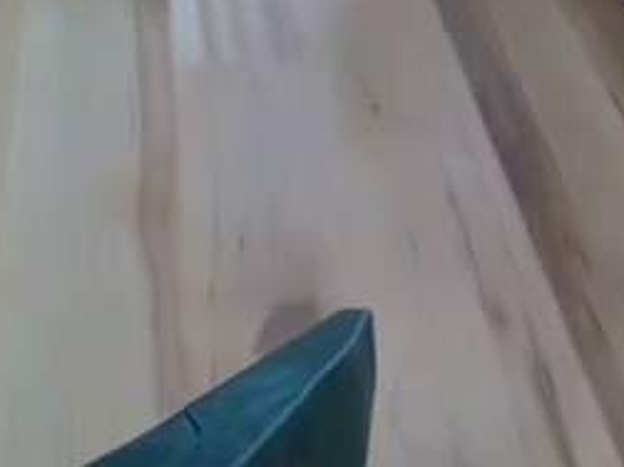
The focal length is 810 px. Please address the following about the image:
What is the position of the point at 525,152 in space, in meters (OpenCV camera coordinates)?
(0.063, -0.024, 0.230)

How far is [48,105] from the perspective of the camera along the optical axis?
0.832 feet

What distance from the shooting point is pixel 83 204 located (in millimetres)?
228

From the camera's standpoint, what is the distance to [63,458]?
0.602ft

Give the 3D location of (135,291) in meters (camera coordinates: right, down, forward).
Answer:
(-0.040, 0.014, 0.209)

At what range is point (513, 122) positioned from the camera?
0.785ft

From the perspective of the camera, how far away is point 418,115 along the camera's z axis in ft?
0.797

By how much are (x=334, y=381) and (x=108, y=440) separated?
0.360ft

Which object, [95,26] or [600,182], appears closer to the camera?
[600,182]

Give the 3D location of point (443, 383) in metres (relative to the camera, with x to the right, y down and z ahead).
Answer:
(0.031, 0.035, 0.186)

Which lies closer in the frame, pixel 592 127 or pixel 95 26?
pixel 592 127

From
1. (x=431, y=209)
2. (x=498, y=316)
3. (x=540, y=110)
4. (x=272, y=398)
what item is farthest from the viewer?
(x=540, y=110)

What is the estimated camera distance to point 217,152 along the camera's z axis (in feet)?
0.779

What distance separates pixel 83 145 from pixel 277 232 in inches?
2.48

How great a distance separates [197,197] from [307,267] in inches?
1.49

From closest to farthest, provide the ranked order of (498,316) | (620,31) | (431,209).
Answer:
(498,316) → (431,209) → (620,31)

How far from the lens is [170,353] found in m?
0.197

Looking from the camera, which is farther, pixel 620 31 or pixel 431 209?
pixel 620 31

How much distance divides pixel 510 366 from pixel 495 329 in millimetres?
11

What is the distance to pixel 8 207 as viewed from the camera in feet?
0.751

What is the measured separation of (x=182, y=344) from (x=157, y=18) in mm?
126

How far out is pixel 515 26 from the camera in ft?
0.884

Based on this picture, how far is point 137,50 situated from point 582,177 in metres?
0.143
